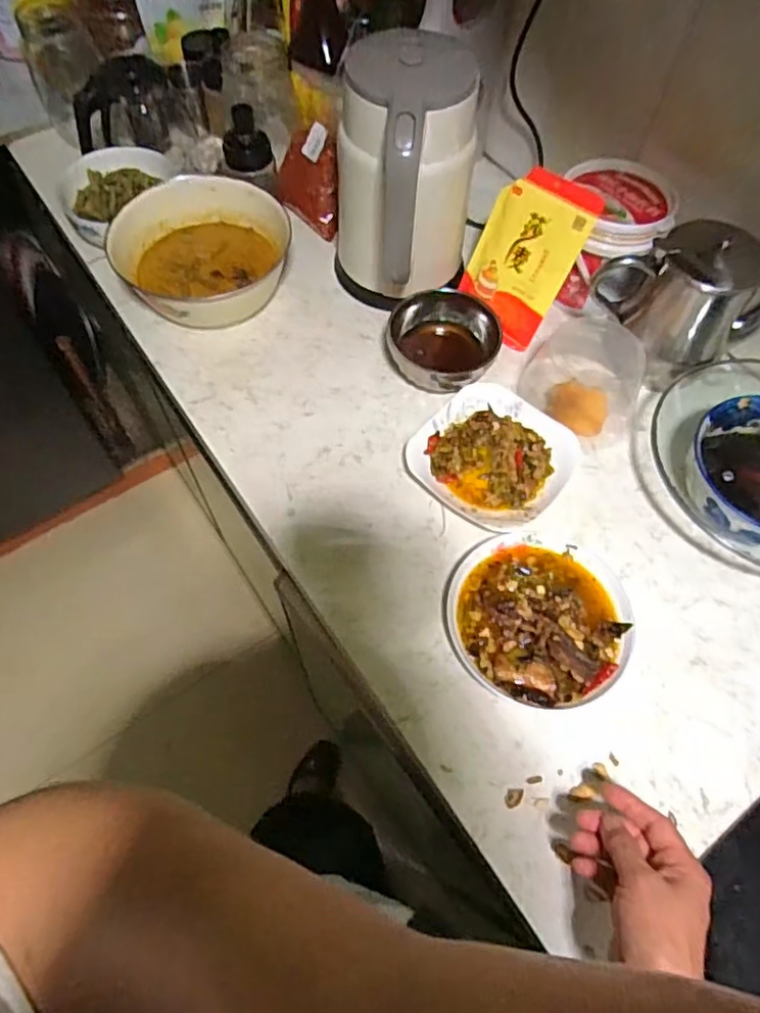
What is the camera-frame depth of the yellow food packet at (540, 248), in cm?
70.3
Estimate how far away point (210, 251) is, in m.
0.68
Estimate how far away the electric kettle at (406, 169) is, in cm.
66.1
